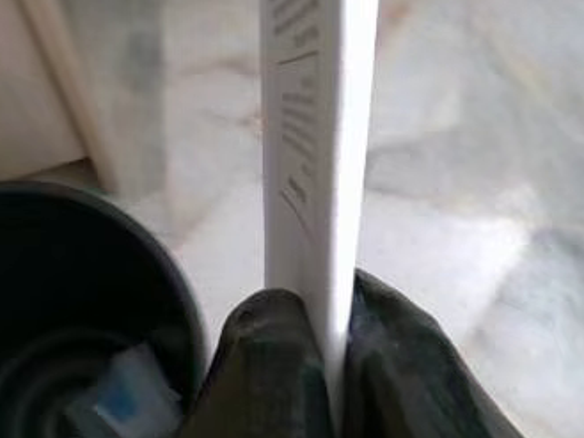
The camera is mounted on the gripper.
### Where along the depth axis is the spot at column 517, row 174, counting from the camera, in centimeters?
I'd say 86.7 centimeters.

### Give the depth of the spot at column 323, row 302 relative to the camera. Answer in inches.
I'd estimate 3.1 inches.

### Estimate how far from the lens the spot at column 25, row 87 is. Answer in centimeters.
Somewhere near 58.8 centimeters.

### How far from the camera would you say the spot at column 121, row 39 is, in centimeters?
It's 88.5 centimeters away.

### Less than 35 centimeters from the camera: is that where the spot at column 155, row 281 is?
no

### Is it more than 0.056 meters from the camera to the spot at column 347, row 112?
yes

